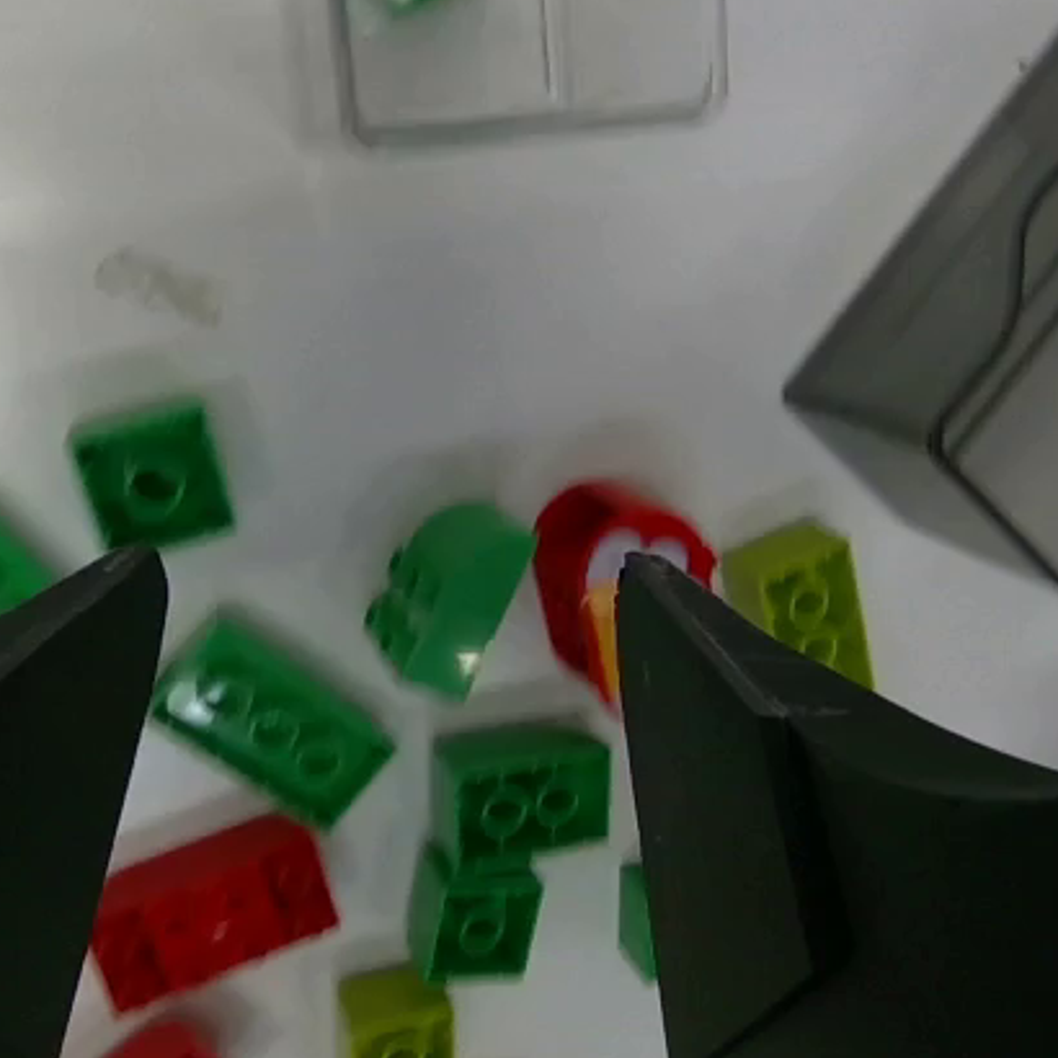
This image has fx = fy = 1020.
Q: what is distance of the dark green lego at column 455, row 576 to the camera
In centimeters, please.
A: The camera is 24.8 centimeters from the dark green lego at column 455, row 576.
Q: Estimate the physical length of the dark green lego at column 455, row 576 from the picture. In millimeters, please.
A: 51 millimeters.
